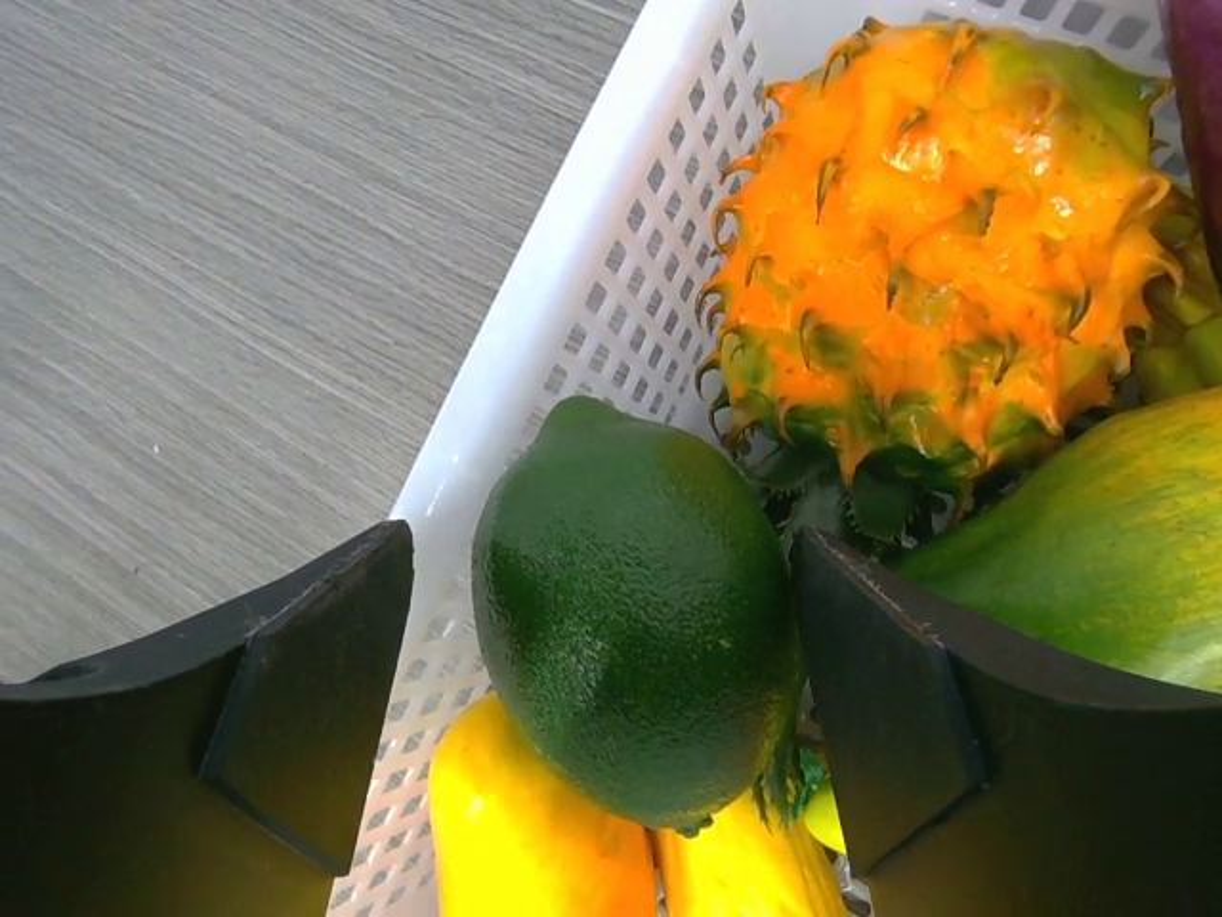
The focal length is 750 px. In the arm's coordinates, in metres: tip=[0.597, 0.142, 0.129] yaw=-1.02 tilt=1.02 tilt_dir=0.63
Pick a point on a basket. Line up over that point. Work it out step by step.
Basket: pixel (573, 325)
Going straight down, the gripper lands at: (600, 547)
Offset right in the image ≈ -0.007 m
Offset up in the image ≈ 0.048 m
Image right, in the arm's axes = (cos(yaw), sin(yaw)) = (cos(-1.02), sin(-1.02)) = (0.523, -0.852)
Image up, in the arm's axes = (-sin(yaw), cos(yaw)) = (0.852, 0.523)
Move = offset right · image right + offset up · image up = -0.007 · (0.523, -0.852) + 0.048 · (0.852, 0.523) = (0.037, 0.031) m
New position = tip + move = (0.597, 0.142) + (0.037, 0.031) = (0.634, 0.173) m
Length of the move = √(0.037² + 0.031²) = 0.048 m
Lined up already (within 0.02 m)? 0.048 ≥ 0.02, so no
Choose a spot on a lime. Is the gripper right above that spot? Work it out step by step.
Lime: pixel (629, 633)
Going straight down, the gripper lands at: (600, 547)
Offset right in the image ≈ 0.009 m
Offset up in the image ≈ -0.015 m
Image right, in the arm's axes = (cos(yaw), sin(yaw)) = (cos(-1.02), sin(-1.02)) = (0.523, -0.852)
Image up, in the arm's axes = (-sin(yaw), cos(yaw)) = (0.852, 0.523)
Move = offset right · image right + offset up · image up = 0.009 · (0.523, -0.852) + (-0.015) · (0.852, 0.523) = (-0.008, -0.016) m
New position = tip + move = (0.597, 0.142) + (-0.008, -0.016) = (0.589, 0.126) m
Length of the move = √((-0.008)² + (-0.016)²) = 0.018 m
Lined up (within 0.02 m)? 0.018 < 0.02, so yes
